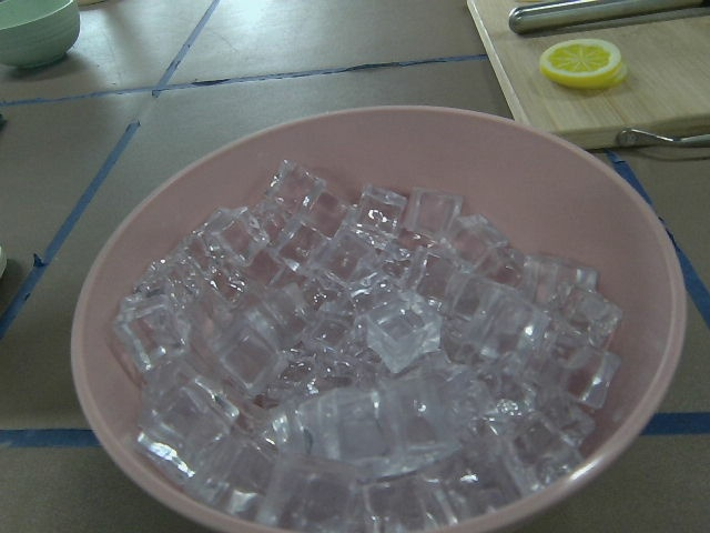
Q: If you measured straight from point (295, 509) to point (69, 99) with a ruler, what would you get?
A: About 22.2 in.
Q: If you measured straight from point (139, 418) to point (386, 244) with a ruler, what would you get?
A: About 5.2 in.
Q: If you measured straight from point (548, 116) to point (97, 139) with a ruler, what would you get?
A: About 15.6 in.
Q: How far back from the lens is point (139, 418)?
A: Point (139, 418) sits about 6.5 in away.
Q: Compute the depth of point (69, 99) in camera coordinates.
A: Somewhere near 21.9 in.
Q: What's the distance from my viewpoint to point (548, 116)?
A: Somewhere near 15.1 in.
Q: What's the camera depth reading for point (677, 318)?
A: Around 5.8 in.
